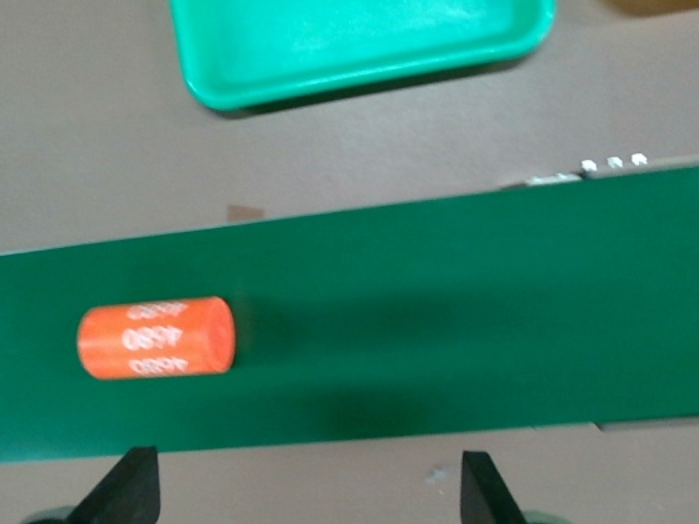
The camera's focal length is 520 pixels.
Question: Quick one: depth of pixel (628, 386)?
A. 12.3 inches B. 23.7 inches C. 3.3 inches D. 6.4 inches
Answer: A

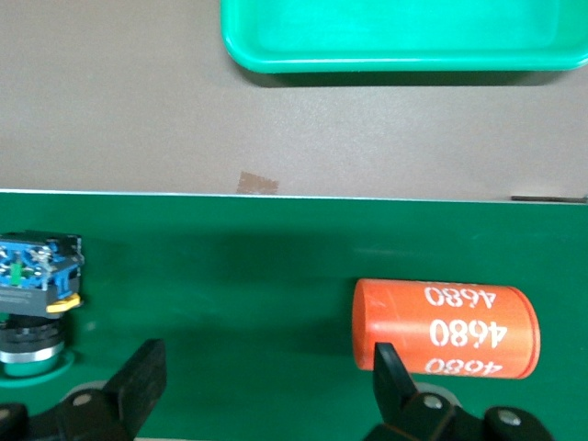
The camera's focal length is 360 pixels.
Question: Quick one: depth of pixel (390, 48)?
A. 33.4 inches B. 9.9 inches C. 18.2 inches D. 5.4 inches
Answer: B

